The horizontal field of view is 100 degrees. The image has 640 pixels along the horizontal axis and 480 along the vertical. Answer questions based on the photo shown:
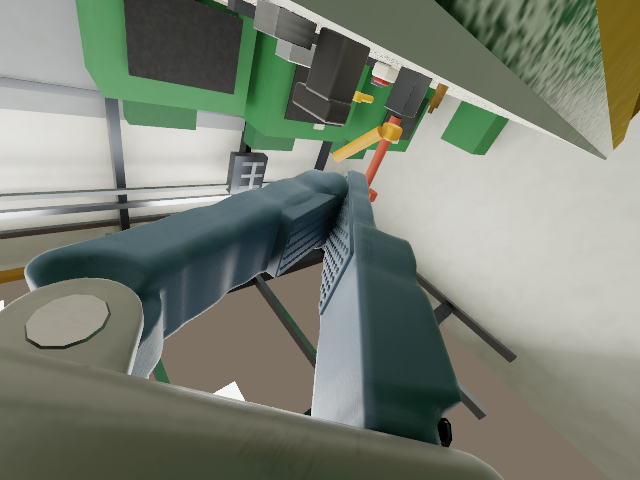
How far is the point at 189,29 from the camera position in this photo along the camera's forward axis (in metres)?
2.234

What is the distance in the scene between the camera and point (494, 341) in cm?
562.0

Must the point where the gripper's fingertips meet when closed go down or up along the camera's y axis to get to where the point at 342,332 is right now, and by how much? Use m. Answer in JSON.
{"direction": "down", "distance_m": 0.046}

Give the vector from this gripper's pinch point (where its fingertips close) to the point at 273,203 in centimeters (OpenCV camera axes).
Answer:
(-2.3, 1.2, -5.5)

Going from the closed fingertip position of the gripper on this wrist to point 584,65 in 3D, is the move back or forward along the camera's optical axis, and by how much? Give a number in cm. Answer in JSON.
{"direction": "forward", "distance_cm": 7.8}

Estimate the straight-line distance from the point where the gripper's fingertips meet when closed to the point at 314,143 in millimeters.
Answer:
6852

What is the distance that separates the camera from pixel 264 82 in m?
2.855

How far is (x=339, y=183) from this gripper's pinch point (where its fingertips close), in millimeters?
32

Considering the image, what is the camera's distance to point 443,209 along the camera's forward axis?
608.1cm

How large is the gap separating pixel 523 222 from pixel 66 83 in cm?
731.4

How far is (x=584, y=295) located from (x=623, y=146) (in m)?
2.413

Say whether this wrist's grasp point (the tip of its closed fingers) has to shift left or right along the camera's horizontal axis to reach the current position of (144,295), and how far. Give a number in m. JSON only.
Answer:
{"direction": "left", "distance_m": 0.044}

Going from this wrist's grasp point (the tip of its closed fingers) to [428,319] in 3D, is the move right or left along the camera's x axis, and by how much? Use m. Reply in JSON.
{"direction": "right", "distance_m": 0.017}

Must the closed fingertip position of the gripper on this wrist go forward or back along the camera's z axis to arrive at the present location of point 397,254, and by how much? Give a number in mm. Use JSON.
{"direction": "back", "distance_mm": 61}

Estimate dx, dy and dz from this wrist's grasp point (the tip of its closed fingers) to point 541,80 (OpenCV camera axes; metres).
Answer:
(0.140, -0.084, 0.039)

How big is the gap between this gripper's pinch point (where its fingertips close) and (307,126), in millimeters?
3475

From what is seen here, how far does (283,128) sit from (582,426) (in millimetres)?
7290

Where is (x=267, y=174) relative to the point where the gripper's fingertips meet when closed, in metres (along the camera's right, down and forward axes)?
(-1.225, -1.494, 6.131)

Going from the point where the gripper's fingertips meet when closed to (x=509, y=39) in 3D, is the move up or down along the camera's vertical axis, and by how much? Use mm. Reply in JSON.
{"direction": "up", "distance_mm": 69}

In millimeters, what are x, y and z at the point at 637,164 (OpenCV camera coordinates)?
(4627, -1100, 3946)
